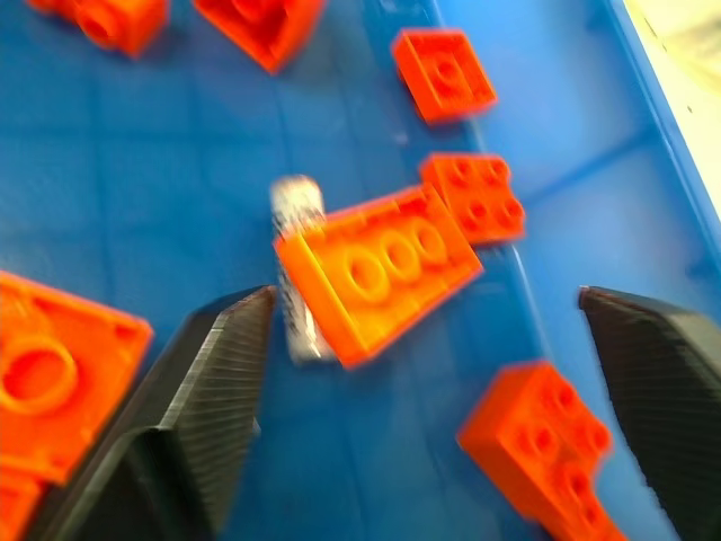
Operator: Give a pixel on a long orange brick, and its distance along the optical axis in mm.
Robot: (379,271), 108 mm
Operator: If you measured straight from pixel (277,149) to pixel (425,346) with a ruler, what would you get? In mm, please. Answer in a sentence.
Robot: A straight line from pixel (277,149) to pixel (425,346) would be 74 mm long.
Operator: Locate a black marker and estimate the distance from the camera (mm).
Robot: This photo doesn't show any black marker.
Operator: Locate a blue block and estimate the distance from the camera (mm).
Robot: I can't find the blue block in this picture.
